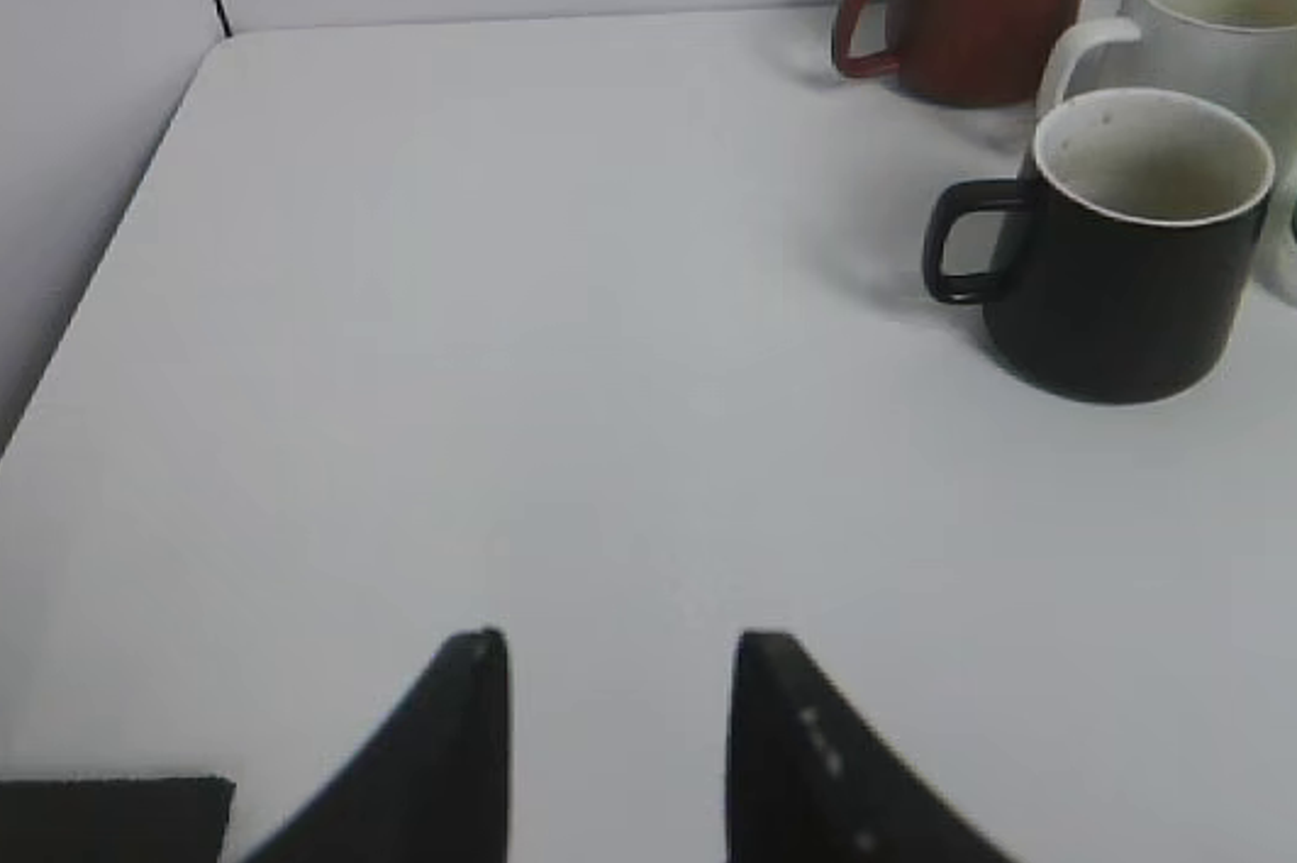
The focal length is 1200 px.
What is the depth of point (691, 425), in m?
0.463
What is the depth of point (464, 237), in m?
0.554
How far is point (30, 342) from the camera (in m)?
0.575
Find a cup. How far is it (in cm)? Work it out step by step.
Position in the image: (1110, 293)
Endpoints: (1051, 388), (1132, 89)
Size in pixels = √((1132 - 1051)² + (388 - 89)²) = 310 px
Actual size ≈ 11.6 cm
Depth = focal length · actual size / size in pixels = 1200 · 11.6 / 310 = 44.9 cm
